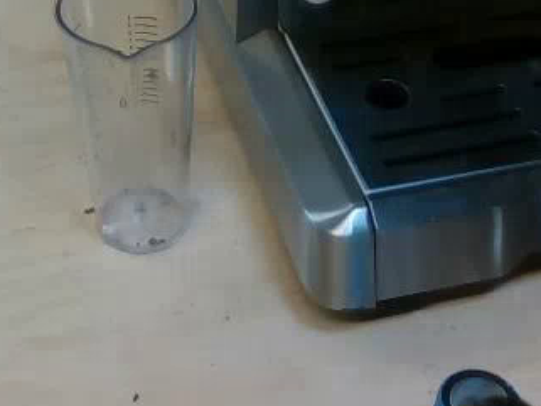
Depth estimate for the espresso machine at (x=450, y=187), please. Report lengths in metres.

~0.398 metres

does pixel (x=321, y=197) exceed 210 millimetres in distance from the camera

yes

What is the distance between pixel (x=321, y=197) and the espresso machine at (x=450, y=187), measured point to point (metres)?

~0.050 metres

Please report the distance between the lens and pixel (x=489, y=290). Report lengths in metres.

~0.434 metres

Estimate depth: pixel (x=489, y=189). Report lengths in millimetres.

~400 millimetres

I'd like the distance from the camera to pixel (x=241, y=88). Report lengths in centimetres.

~45.5 centimetres

